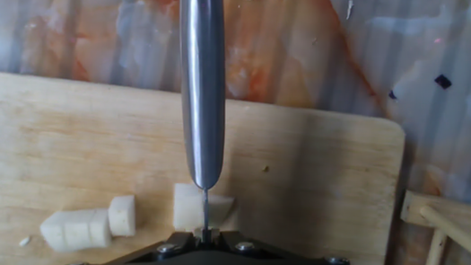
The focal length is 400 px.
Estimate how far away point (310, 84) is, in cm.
30.1
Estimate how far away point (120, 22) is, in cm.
30.6
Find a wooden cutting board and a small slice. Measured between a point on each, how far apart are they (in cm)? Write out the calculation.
Wooden cutting board: at (33, 147), depth ≈ 30.1 cm
Small slice: at (121, 215), depth ≈ 27.5 cm
Gap in the image plane ≈ 8.4 cm
Depth gap = 30.1 − 27.5 = 2.6 cm
Straight-line distance = √(gap in the image plane² + depth gap²) = √(8.4² + 2.6²) = 8.8 cm
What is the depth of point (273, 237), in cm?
29.5
